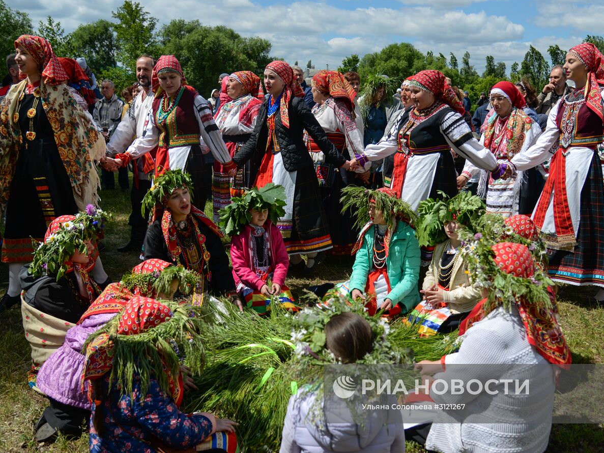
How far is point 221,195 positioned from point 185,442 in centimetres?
511

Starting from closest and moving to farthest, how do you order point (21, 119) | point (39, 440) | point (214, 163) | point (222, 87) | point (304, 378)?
point (304, 378) → point (39, 440) → point (21, 119) → point (214, 163) → point (222, 87)

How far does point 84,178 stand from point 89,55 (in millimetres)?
43313

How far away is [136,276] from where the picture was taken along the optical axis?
10.0ft

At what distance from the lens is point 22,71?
459cm

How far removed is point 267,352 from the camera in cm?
331

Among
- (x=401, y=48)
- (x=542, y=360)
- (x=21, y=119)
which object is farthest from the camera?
(x=401, y=48)

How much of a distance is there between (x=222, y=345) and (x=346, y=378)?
177cm

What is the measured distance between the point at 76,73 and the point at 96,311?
3043mm

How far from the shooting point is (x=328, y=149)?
5.17m

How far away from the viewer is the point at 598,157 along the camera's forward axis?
4563 millimetres

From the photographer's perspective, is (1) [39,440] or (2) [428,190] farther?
(2) [428,190]

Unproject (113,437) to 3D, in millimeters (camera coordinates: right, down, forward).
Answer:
(-809, 905, 2364)

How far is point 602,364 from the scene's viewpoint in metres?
3.67

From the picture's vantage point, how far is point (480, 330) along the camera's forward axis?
245cm

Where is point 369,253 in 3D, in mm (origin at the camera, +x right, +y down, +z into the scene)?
(535, 215, 4271)

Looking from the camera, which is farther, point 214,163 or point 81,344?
point 214,163

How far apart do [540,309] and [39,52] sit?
4.24 meters

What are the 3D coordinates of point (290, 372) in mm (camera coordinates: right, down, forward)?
(-43, 570, 2127)

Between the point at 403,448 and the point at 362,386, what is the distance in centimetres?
43

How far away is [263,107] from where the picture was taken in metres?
5.37

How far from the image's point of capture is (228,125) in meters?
6.85

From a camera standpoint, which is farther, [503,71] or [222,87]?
[503,71]
